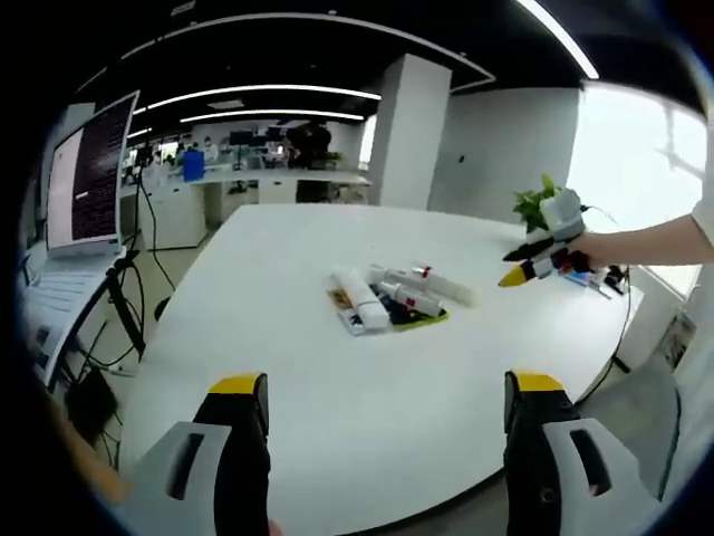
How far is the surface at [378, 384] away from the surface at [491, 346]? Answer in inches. Approximately 8.2 inches.
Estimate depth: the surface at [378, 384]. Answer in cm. Approximately 27.1 centimetres.
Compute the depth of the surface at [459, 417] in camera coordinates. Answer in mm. Approximately 235 millimetres.
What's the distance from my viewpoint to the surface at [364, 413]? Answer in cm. Approximately 23.0 centimetres.
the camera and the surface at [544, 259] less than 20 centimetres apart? No.
